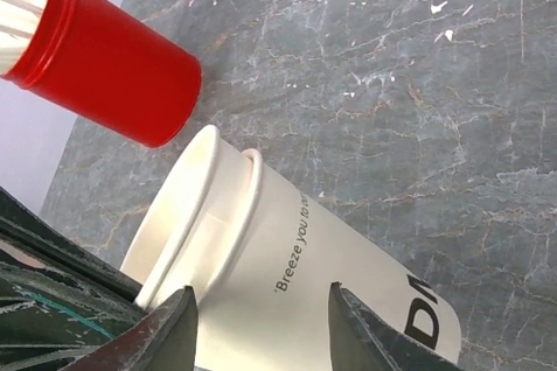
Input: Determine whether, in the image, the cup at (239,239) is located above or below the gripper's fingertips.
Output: above
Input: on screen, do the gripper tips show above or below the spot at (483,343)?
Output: above
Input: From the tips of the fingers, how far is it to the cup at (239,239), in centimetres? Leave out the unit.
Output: 1.9
